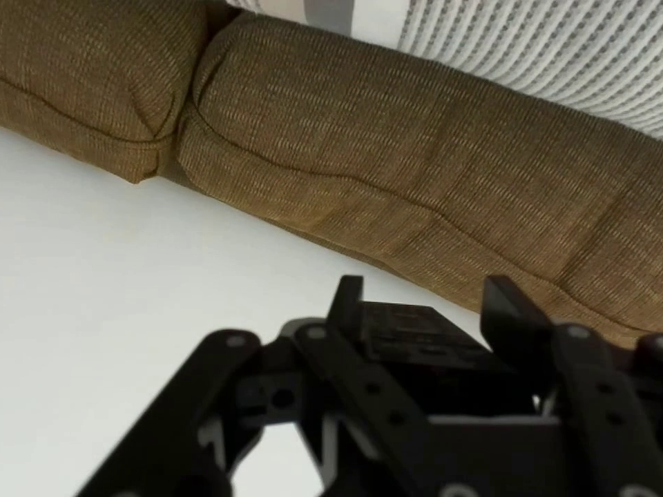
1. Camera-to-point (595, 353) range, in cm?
11.5
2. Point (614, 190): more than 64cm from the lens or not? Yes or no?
No.
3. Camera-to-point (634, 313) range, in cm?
49.1
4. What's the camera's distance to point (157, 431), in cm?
9.0
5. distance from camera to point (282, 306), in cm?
68.9
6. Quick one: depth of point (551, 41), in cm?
21.8
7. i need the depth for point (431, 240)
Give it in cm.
49.7
